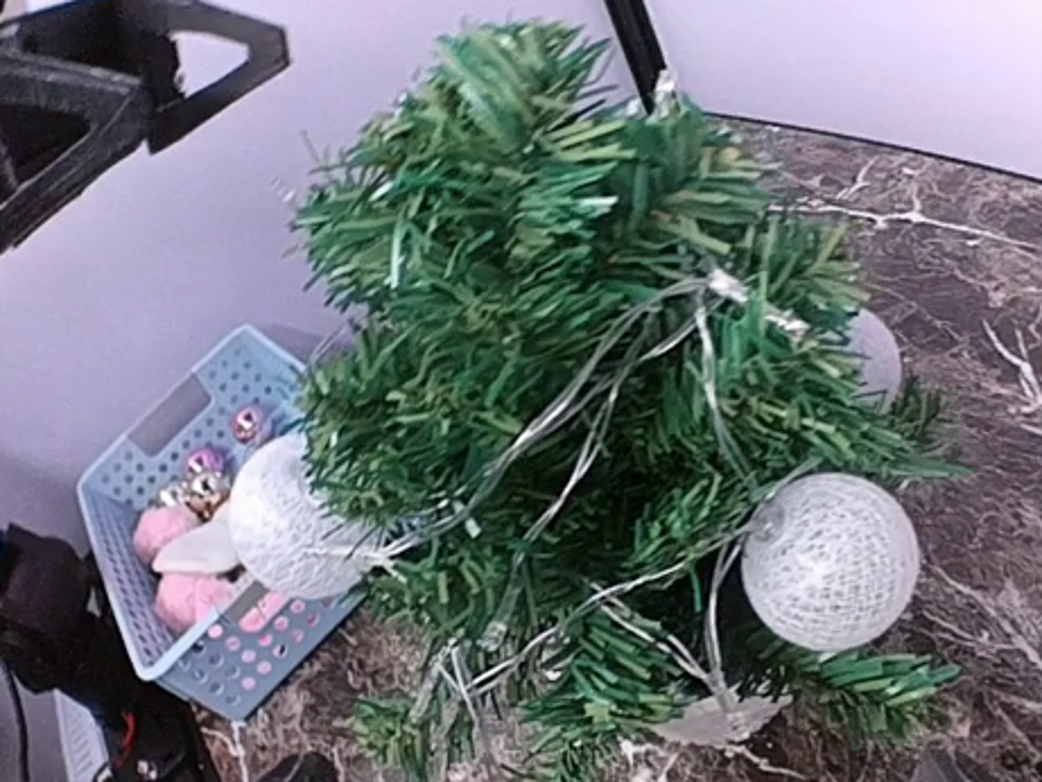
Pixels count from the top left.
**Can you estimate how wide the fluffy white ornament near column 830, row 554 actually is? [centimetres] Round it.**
Close to 5 centimetres.

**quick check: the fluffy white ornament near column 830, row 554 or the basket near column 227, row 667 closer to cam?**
The fluffy white ornament is closer.

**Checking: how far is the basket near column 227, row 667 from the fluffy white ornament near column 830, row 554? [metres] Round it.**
Approximately 0.37 metres.

